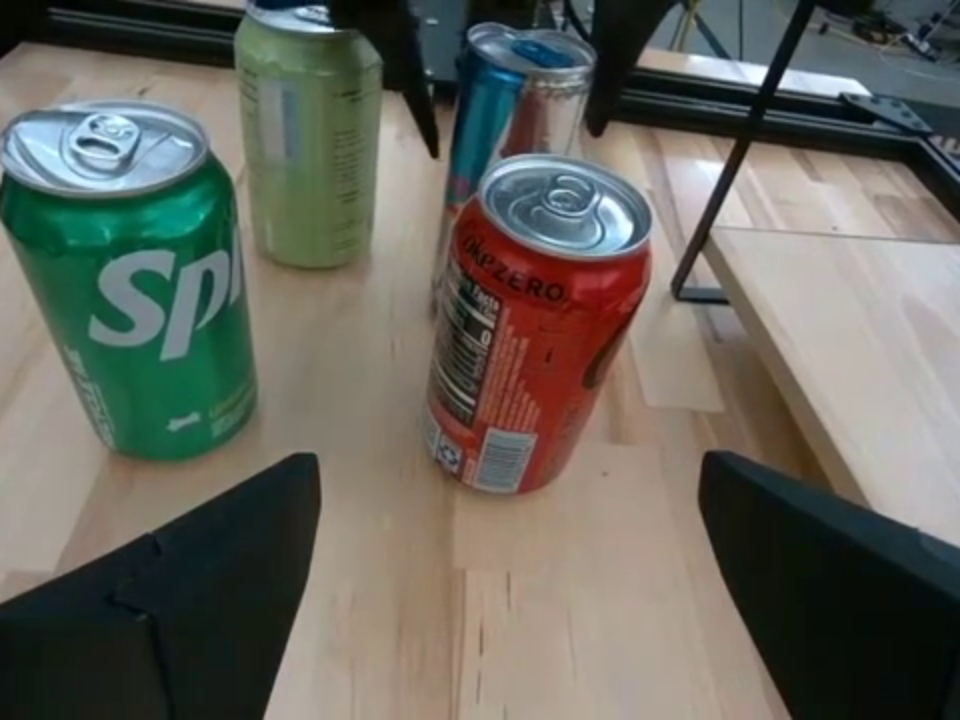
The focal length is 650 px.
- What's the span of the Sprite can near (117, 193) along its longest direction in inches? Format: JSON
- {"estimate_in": 4.9}
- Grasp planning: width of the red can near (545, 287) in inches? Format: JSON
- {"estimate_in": 2.3}
